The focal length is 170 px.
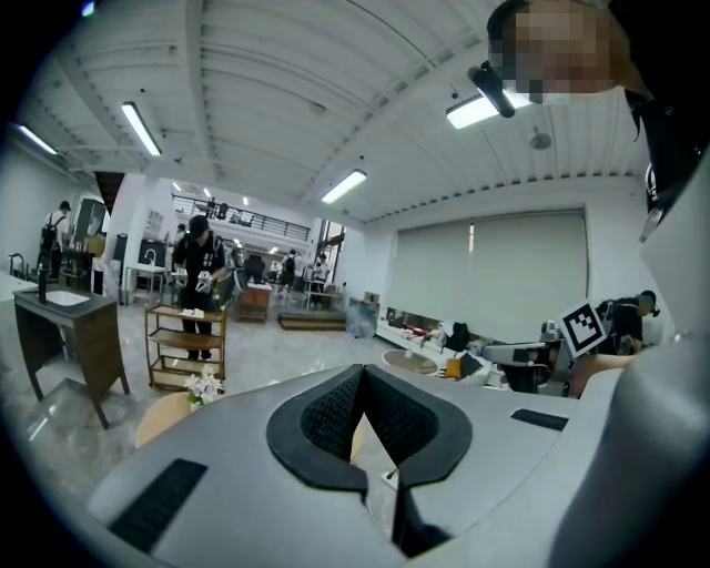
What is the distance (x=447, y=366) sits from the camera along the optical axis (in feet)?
6.210

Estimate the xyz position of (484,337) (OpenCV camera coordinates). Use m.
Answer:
(1.878, 0.839, 2.120)

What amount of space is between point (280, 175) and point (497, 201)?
11.732ft

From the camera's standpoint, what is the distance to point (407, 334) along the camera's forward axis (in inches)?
118.00

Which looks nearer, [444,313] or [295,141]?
[295,141]

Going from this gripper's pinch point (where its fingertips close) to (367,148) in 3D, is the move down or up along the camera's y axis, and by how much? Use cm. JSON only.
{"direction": "up", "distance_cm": 174.3}

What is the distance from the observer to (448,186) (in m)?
2.215

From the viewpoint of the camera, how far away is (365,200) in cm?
322.7

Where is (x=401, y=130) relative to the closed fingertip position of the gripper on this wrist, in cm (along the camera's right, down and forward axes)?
(44.1, -169.0, 130.5)

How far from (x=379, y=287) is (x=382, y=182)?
219.8 cm

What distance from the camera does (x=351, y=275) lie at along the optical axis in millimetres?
4763

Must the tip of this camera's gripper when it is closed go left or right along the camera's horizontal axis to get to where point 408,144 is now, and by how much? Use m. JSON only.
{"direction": "right", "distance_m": 0.572}

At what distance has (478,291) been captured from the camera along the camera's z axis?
230.2 cm

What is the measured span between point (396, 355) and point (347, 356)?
966 millimetres

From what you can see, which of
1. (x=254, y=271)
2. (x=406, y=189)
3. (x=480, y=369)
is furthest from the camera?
(x=254, y=271)

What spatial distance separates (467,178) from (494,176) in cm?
37.0

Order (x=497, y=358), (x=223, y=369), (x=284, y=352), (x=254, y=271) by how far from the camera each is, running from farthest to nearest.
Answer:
(x=254, y=271)
(x=284, y=352)
(x=223, y=369)
(x=497, y=358)

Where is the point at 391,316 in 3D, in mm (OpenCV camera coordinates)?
(689, 751, 3561)

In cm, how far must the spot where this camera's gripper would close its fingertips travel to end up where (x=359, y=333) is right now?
347.5

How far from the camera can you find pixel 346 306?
4.621 metres

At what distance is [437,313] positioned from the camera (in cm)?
280.9

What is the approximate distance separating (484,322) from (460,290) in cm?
63.8

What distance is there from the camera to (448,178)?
2.012 meters

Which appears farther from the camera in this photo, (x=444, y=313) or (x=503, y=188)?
(x=444, y=313)

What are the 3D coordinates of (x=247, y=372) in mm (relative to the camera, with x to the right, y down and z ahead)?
(-1195, 970, 1485)

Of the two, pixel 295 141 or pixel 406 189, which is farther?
pixel 406 189

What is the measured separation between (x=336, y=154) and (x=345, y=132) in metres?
0.363
